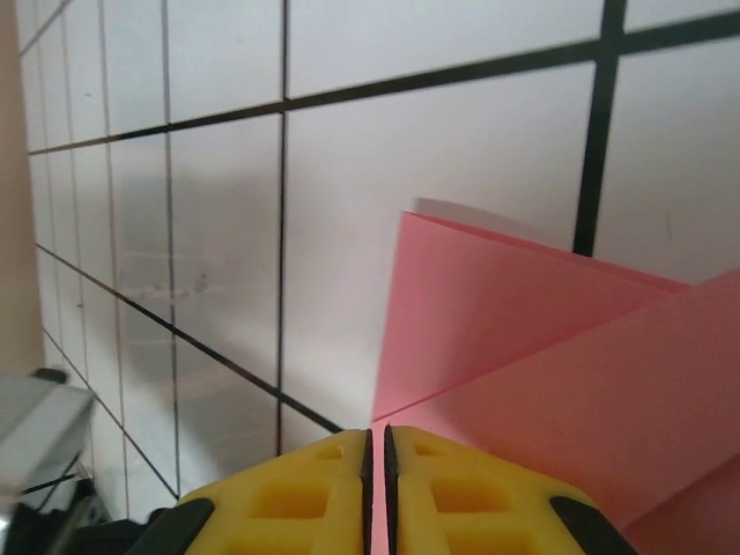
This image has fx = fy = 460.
### Quick one: lateral offset from the jaws to the pink paper at <622, 411>?
4.0 centimetres to the right

### How big a vertical shift, in the gripper's frame, aims the gripper at the pink paper at <622, 411>?
2.0 centimetres up

